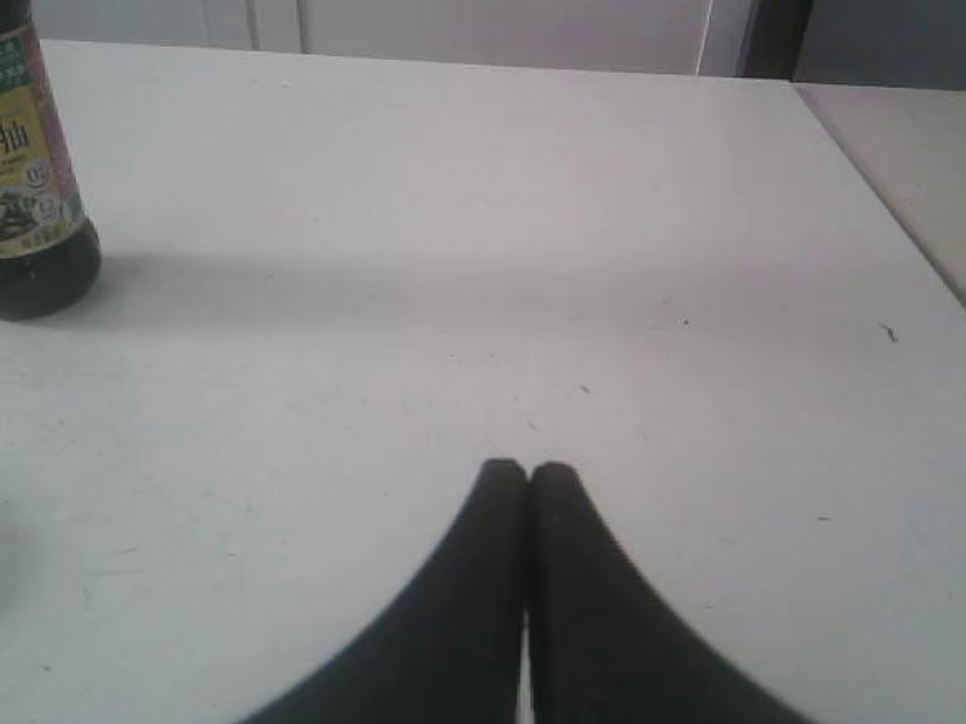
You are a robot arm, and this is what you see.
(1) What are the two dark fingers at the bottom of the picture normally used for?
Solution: Gripping and picking up objects.
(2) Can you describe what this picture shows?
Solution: A mostly empty white tabletop with small dark marks on it, a dark bottle with a colourful label partly in view at the left, and dark gripper fingers at the bottom.
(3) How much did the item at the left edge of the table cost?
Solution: Can't tell from the photo.
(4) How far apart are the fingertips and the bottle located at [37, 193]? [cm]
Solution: 33.0
